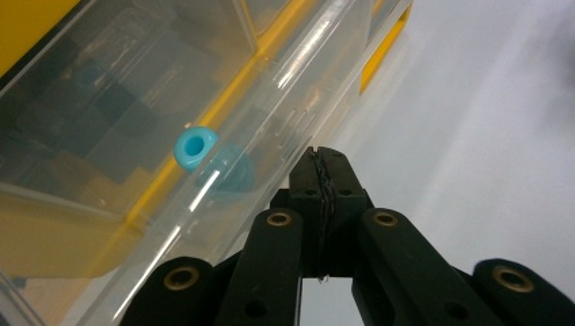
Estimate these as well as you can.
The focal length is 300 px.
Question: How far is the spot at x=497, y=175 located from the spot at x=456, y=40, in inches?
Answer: 7.7 inches.

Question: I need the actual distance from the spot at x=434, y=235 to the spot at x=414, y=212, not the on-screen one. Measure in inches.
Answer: 1.2 inches.

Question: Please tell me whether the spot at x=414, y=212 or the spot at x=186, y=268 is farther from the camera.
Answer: The spot at x=414, y=212.

